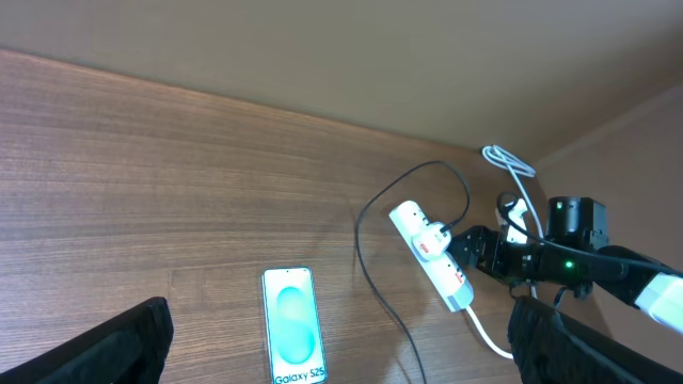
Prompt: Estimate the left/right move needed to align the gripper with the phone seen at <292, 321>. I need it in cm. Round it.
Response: Left 6 centimeters

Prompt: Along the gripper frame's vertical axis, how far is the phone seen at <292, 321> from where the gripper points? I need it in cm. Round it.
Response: Down 27 centimeters

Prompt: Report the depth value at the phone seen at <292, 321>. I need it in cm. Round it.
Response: 44 centimeters

